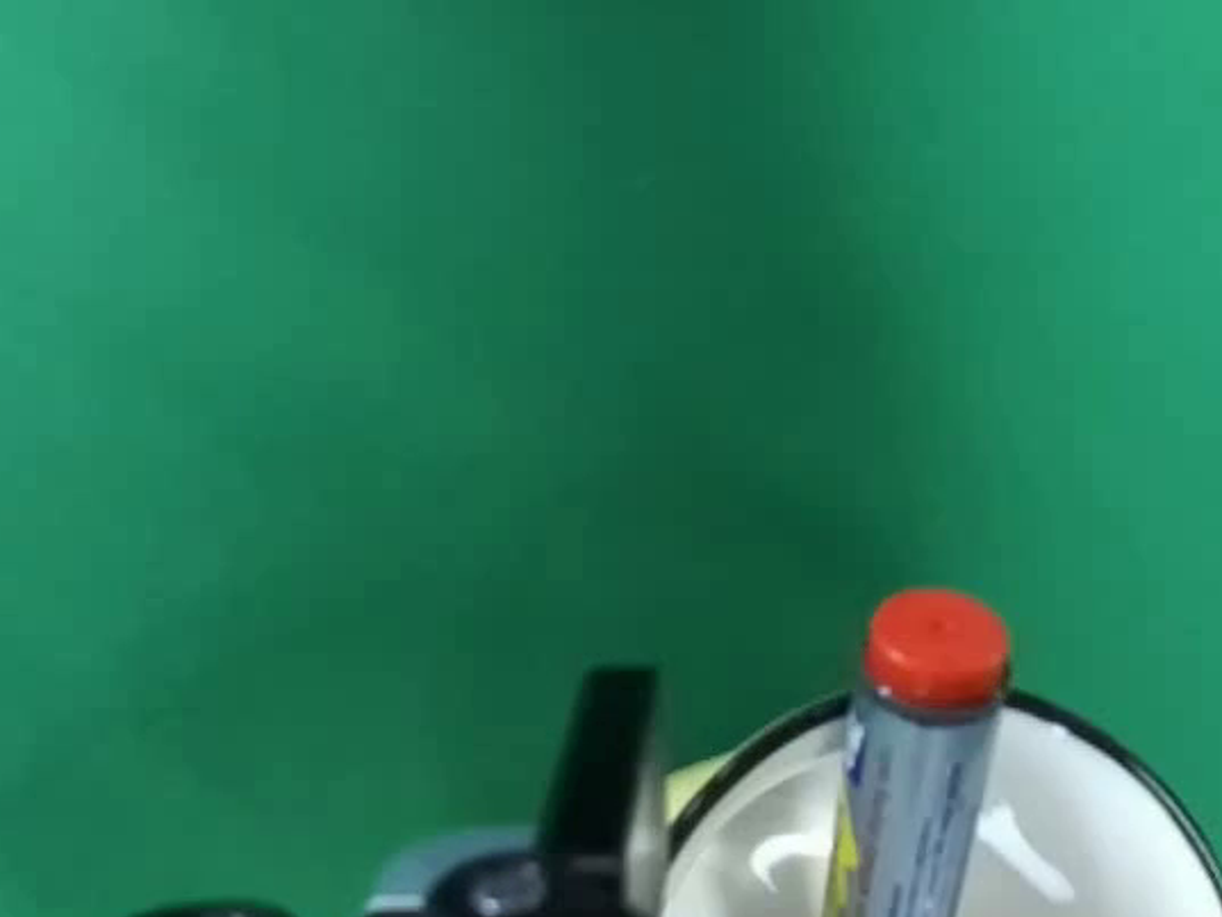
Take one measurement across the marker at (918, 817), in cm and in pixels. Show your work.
Physical size: about 1.7 cm
Opposite edges: (839, 800), (975, 830)
Size in pixels = sqrt((975 - 839)^2 + (830 - 800)^2) = 139 px
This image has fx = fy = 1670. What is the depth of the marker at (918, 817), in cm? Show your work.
Depth = focal length * physical size / size in pixels = 1670 * 1.7 / 139 = 20.4 cm
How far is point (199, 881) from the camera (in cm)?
25.6
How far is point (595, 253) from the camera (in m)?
0.302
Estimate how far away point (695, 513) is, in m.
0.299
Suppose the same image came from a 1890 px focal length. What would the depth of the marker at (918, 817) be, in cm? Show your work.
Depth = focal length * physical size / size in pixels = 1890 * 1.7 / 139 = 23.1 cm
